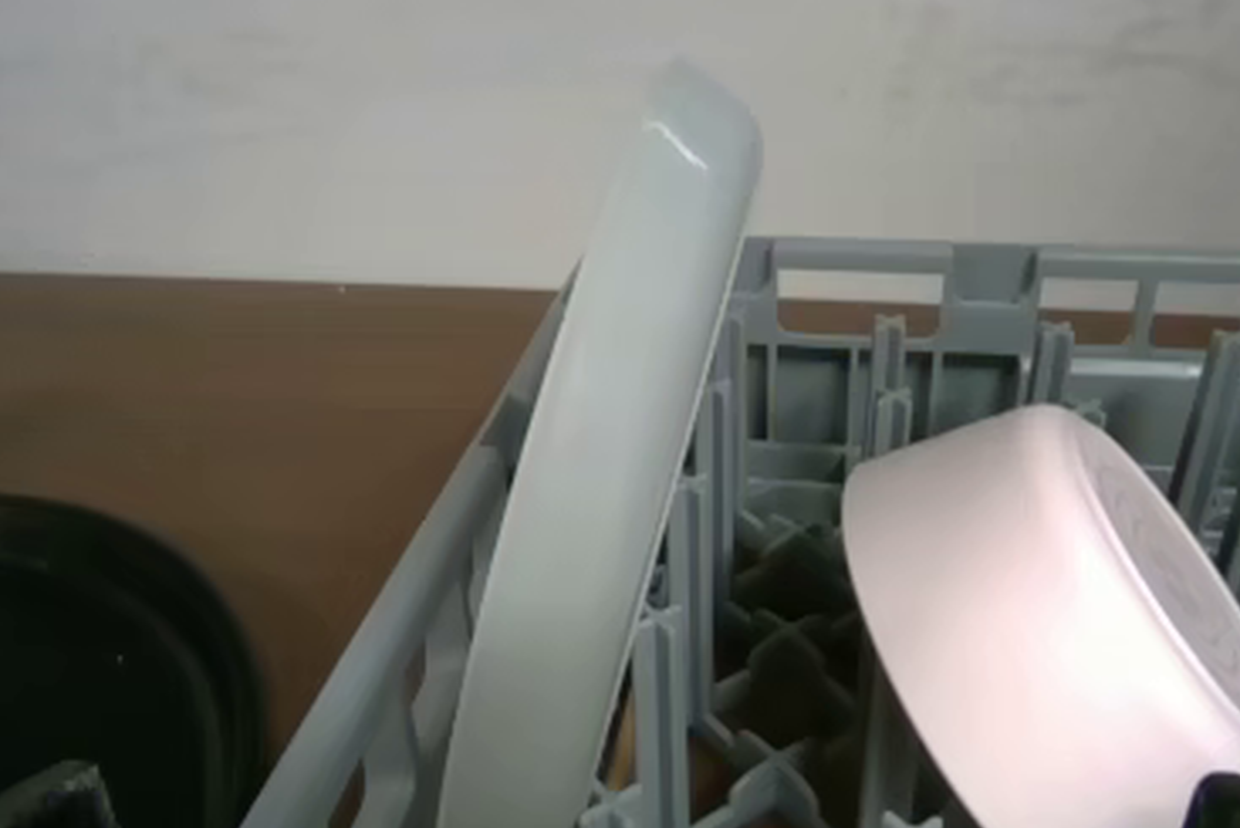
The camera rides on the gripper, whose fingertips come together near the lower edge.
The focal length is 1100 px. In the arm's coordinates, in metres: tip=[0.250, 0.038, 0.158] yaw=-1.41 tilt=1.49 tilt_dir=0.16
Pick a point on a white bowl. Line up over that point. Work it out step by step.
White bowl: pixel (1059, 626)
Going straight down, the gripper lands: below the picture
Offset right in the picture ≈ 0.079 m
Offset up in the picture ≈ 0.102 m
Picture right, in the arm's axes = (cos(yaw), sin(yaw)) = (cos(-1.41), sin(-1.41)) = (0.160, -0.987)
Picture up, in the arm's axes = (-sin(yaw), cos(yaw)) = (0.987, 0.160)
Move = offset right · picture right + offset up · picture up = 0.079 · (0.160, -0.987) + 0.102 · (0.987, 0.160) = (0.113, -0.062) m
Goal = tip + move = (0.250, 0.038) + (0.113, -0.062) = (0.363, -0.024) m
Distance to move = √(0.113² + (-0.062)²) = 0.129 m
Lined up to begin with (within 0.02 m)? 0.129 ≥ 0.02, so no
